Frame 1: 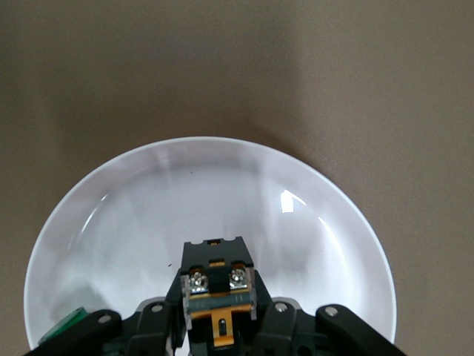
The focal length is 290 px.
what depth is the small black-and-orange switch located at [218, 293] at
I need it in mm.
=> Approx. 113 millimeters
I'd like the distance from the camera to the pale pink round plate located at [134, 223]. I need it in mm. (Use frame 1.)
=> Approx. 151 millimeters
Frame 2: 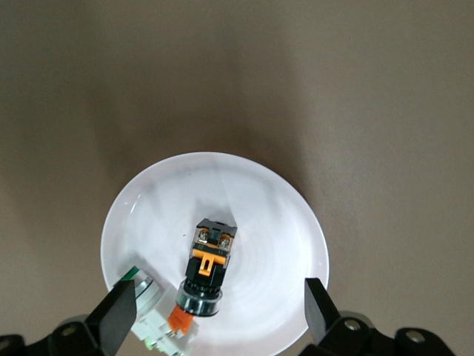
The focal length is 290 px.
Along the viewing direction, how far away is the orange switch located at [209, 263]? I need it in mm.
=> Approx. 205 millimeters
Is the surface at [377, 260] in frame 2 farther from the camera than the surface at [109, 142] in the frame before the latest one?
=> Yes
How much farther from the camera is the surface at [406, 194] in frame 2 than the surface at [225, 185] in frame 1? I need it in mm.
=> 72 millimeters
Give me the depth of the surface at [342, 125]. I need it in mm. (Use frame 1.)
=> Approx. 145 millimeters
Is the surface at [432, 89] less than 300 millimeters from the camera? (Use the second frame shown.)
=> Yes
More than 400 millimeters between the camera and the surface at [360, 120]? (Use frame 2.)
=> No
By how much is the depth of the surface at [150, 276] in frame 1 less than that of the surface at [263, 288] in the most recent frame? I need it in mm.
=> 85 millimeters
